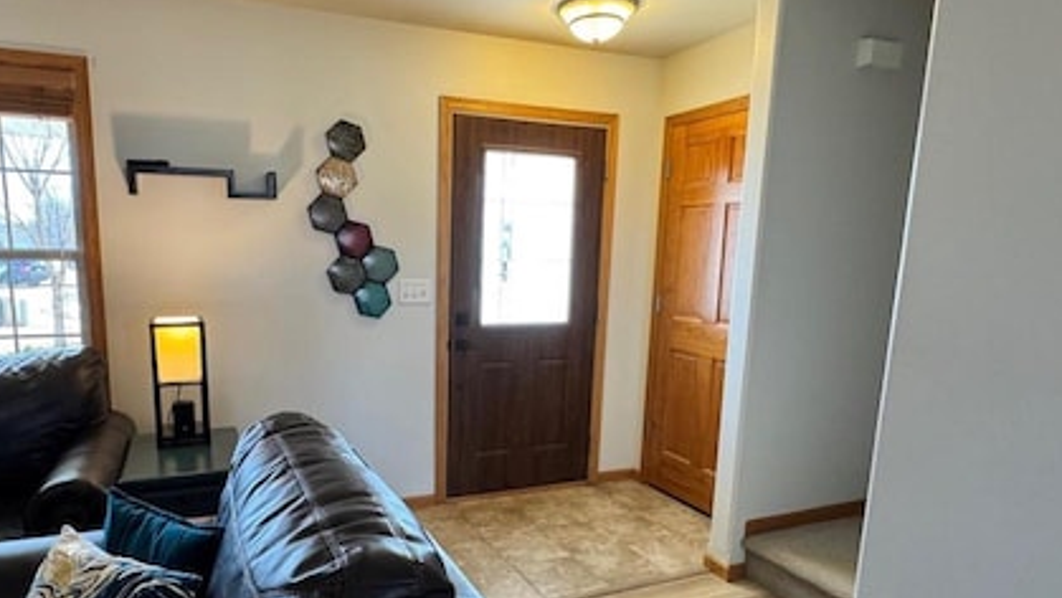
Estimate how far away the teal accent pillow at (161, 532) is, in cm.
136.5
